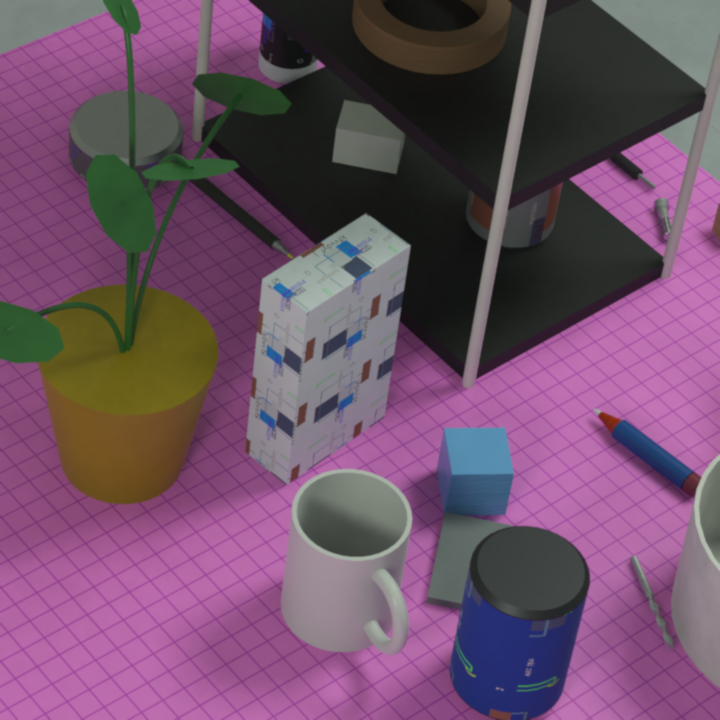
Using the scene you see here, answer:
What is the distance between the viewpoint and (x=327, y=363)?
1718 millimetres

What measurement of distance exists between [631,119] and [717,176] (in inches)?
48.62

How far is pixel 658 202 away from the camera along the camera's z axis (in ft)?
6.548

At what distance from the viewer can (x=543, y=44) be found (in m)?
1.851

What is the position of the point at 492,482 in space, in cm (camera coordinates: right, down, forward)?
(8.8, 8.2, 175.0)

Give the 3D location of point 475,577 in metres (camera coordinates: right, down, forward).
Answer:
(0.070, 0.132, 1.594)

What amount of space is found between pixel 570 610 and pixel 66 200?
56.9cm

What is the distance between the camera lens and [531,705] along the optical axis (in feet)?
5.389

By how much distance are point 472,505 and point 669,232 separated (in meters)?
0.327

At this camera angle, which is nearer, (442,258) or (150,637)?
(150,637)

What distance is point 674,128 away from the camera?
306.8cm

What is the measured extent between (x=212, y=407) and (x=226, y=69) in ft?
1.196

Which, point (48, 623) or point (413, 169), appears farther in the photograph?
point (413, 169)

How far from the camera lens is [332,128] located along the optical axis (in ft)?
6.609

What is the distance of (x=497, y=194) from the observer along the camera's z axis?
172.7cm

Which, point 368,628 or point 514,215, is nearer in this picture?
point 368,628

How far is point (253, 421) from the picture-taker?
1765 mm
